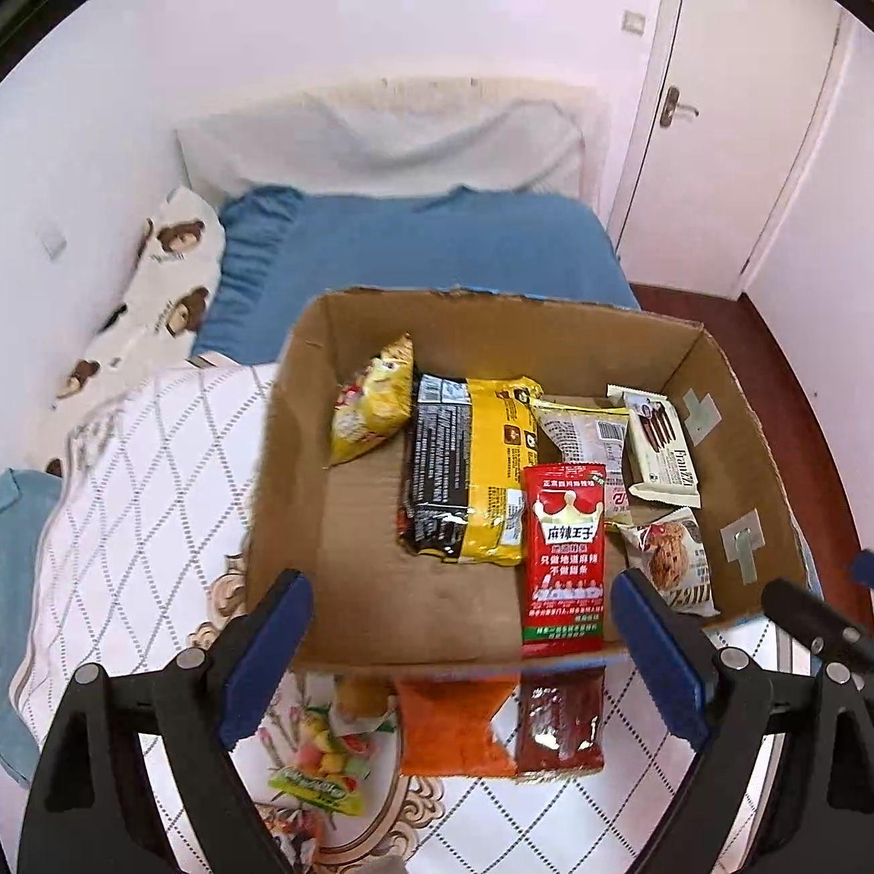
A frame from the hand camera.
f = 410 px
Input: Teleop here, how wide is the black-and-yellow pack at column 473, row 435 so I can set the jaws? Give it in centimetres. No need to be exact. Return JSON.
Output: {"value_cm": 8}
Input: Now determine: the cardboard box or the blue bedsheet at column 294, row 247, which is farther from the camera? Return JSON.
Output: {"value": "blue bedsheet"}
